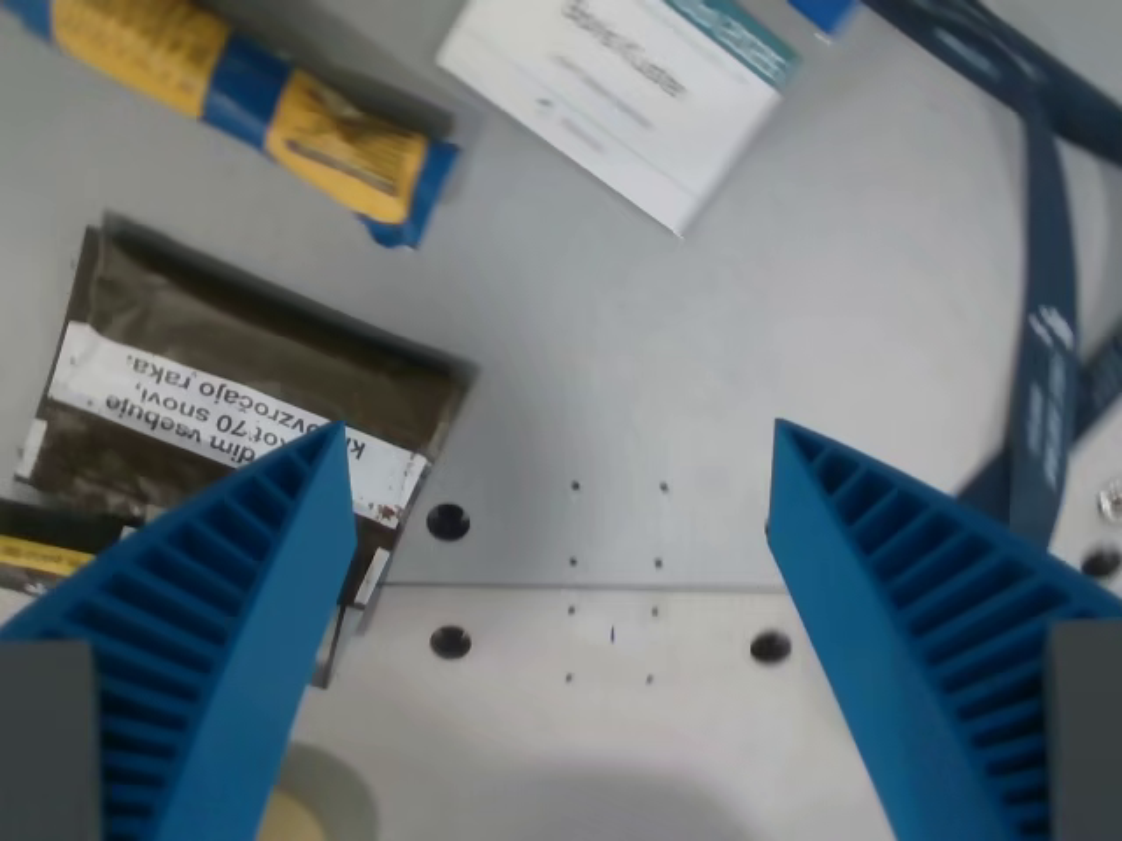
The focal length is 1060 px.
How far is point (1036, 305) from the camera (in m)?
0.40
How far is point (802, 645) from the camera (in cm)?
46.5
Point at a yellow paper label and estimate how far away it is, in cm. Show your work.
Position in the image: (356, 156)
Endpoints: (325, 191), (365, 114)
Apparent span = √((365 - 325)² + (191 - 114)²) = 87 px
Physical span ≈ 2.8 cm
Depth = focal length · physical span / apparent span = 1060 · 2.8 / 87 = 34.1 cm
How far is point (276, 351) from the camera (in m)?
0.40
